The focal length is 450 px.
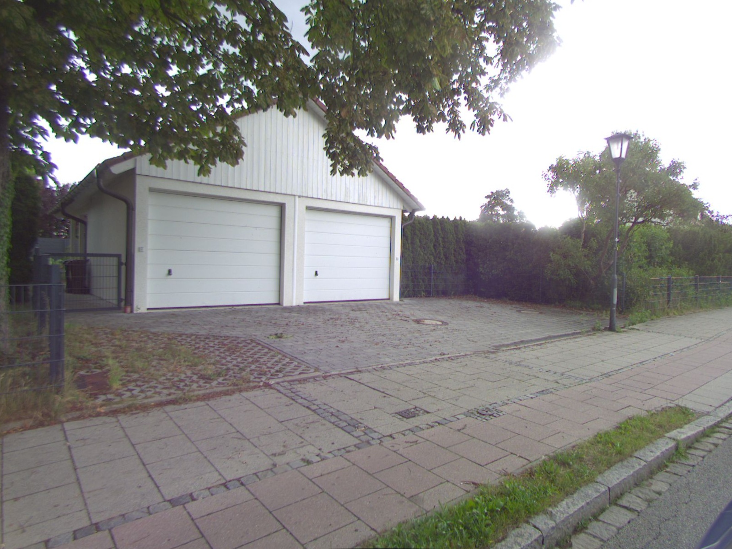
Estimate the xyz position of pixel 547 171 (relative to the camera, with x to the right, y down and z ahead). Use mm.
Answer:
(6014, -3255, 14710)

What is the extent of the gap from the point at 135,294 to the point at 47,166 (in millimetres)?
3284

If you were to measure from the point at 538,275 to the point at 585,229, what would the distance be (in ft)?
6.67

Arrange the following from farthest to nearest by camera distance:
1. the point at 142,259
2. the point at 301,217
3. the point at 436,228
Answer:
the point at 436,228 → the point at 301,217 → the point at 142,259

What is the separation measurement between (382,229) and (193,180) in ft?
16.7

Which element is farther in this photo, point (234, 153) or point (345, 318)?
point (345, 318)

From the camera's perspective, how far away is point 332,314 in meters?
9.64

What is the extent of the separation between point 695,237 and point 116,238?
19158mm

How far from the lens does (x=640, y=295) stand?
40.7 ft

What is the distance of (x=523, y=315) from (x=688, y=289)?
22.1 ft

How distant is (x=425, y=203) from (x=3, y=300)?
31.9ft

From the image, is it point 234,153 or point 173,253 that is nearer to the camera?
point 234,153

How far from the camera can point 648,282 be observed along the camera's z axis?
1296 cm

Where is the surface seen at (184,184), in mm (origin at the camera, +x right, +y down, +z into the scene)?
(-3557, -1702, 9089)

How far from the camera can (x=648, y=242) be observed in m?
15.2

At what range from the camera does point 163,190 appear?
29.6 feet

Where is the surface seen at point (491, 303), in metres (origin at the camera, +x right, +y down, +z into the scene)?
(3.73, 0.84, 13.38)

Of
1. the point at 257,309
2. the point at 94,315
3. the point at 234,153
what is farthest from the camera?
the point at 257,309

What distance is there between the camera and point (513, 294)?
1519 cm

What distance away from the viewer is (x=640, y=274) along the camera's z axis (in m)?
13.2

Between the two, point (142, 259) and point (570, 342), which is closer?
point (570, 342)

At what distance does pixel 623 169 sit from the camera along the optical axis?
1143 cm

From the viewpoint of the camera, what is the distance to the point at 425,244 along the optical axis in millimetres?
15280
